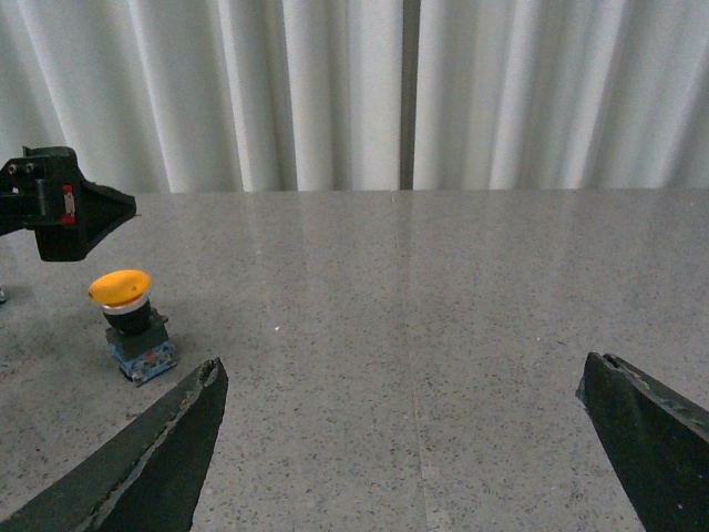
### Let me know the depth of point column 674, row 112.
approx. 615 mm

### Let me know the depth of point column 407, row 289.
approx. 419 mm

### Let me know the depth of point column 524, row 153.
approx. 664 mm

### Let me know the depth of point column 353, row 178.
approx. 689 mm

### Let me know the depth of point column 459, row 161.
approx. 675 mm

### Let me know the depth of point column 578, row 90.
approx. 615 mm

